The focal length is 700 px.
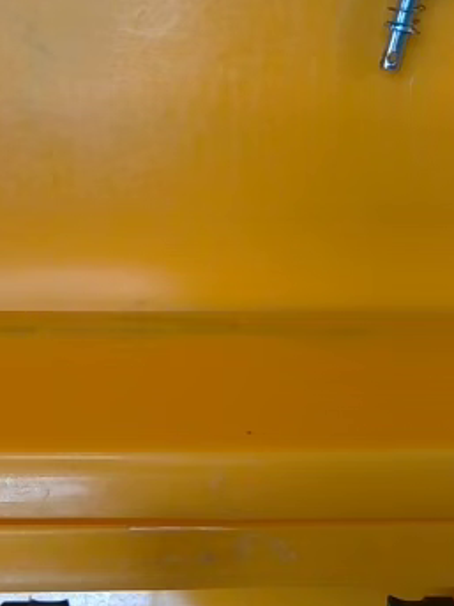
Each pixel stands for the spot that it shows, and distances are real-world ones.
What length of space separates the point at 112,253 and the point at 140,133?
0.03 metres

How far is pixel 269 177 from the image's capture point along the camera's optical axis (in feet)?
0.58

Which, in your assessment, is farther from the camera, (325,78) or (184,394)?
(325,78)

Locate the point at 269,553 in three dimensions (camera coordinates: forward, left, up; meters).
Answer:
(0.133, -0.008, -0.048)

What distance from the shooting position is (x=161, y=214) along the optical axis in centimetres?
17.8

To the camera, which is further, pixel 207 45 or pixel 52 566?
pixel 207 45

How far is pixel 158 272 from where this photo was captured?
18.3cm

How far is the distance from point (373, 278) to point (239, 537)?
0.266 ft

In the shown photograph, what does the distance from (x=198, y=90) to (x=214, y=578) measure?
111mm

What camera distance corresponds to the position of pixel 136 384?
152 millimetres

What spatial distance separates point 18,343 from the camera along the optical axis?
17.2cm

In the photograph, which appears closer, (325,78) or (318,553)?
(318,553)

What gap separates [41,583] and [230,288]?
3.34 inches

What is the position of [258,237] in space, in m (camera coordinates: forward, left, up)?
(0.180, -0.008, 0.017)

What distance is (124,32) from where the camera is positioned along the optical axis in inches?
6.50

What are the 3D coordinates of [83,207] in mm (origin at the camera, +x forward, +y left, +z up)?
(178, 37, 24)

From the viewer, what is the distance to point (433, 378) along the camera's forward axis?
6.00 inches

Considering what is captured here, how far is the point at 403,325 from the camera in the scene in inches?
7.13

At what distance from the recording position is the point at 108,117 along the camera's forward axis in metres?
0.17

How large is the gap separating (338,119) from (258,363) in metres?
0.06

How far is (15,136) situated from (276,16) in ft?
0.23
